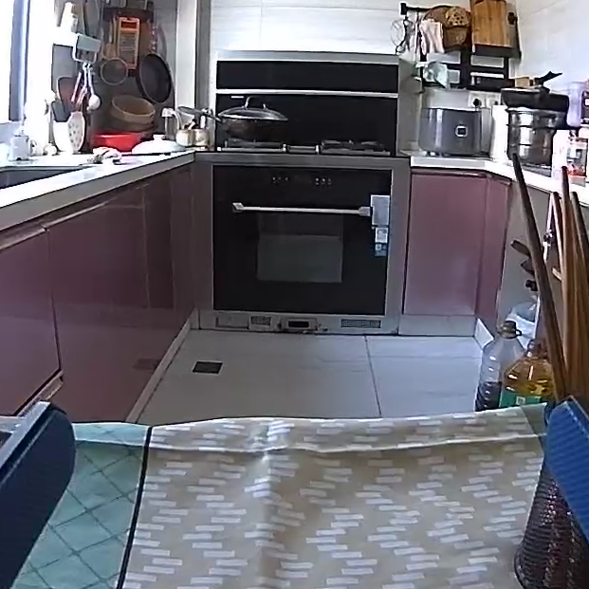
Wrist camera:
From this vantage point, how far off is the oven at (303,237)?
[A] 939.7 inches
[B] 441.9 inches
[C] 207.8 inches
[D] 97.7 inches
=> [D] 97.7 inches
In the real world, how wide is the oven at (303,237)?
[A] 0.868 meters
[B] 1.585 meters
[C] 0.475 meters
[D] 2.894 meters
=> [A] 0.868 meters
